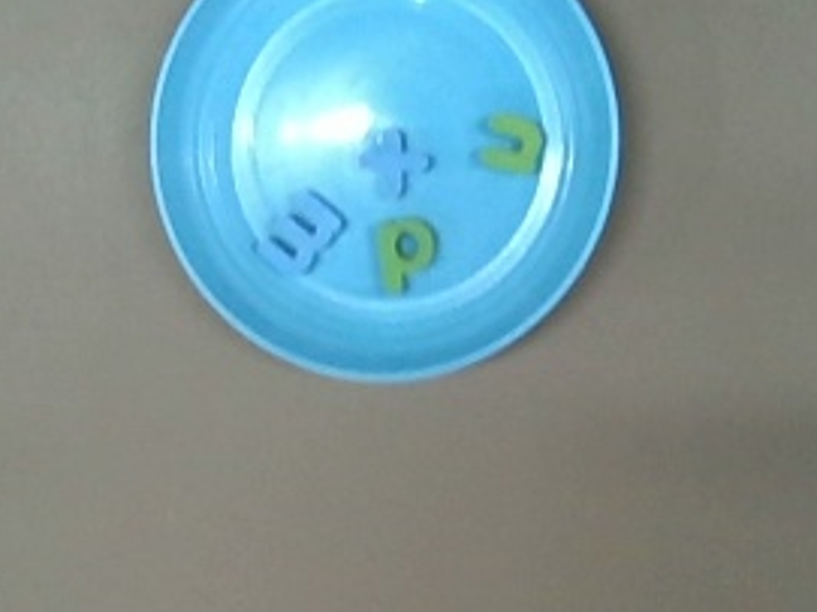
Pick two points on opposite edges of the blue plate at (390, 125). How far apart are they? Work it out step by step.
True size: about 19.8 cm
Edge pixels: (152, 140), (616, 140)
Apparent size = 616 - 152 = 464 px
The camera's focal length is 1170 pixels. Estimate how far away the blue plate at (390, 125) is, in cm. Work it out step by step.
Depth = focal length * true size / apparent size = 1170 * 19.8 / 464 = 49.9 cm
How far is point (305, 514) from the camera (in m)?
0.556
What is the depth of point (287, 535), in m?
0.560
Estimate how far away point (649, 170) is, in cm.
50.2
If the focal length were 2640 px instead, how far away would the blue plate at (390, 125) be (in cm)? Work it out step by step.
Depth = focal length * true size / apparent size = 2640 * 19.8 / 464 = 112.7 cm
